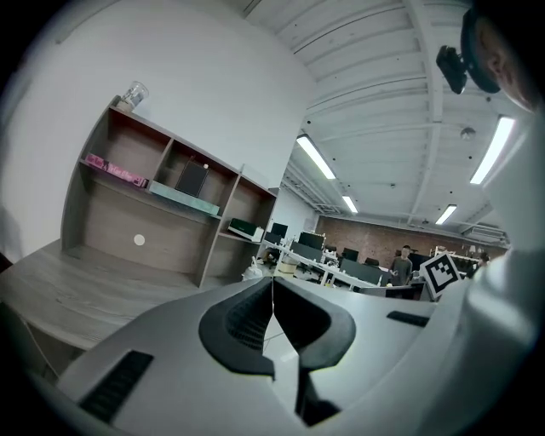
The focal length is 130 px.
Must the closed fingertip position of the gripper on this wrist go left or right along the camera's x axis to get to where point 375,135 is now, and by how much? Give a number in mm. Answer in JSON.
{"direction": "right", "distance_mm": 1643}

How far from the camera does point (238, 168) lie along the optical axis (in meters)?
0.670

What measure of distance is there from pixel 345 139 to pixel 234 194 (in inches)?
89.23

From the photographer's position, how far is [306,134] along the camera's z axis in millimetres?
1621

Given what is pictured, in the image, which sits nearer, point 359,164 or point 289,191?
point 359,164

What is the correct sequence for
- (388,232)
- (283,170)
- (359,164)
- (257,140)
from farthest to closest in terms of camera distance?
(388,232) → (359,164) → (283,170) → (257,140)

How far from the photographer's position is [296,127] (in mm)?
927

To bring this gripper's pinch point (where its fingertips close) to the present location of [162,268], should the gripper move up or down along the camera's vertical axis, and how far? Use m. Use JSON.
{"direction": "down", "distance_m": 0.193}

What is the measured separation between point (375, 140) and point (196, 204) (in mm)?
2601

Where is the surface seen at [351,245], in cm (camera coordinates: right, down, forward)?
(311.9, 113.5, 451.3)

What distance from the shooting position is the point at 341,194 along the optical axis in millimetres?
3429

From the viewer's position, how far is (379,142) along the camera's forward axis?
5.202ft

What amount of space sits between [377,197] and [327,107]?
296.0 centimetres

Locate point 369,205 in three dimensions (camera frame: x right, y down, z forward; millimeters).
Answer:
(3298, -378, 3740)

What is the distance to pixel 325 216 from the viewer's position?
5426 mm

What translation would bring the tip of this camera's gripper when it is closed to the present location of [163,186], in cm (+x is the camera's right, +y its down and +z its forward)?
(-35.7, -15.1, 23.0)

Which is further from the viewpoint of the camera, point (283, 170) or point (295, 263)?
point (295, 263)

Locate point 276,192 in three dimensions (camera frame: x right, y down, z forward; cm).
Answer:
(2.7, -14.3, 73.1)

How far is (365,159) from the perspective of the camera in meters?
2.084

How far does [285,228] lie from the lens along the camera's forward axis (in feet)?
11.520

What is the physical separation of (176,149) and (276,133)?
63.9cm

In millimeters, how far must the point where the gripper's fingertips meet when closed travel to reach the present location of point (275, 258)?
3995

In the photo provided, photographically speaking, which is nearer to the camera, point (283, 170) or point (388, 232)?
point (283, 170)

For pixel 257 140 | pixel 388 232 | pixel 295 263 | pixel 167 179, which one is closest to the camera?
pixel 167 179

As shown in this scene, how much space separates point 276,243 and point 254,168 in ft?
9.459

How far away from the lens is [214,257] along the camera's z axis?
648 mm

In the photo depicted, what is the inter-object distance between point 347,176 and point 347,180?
0.198 m
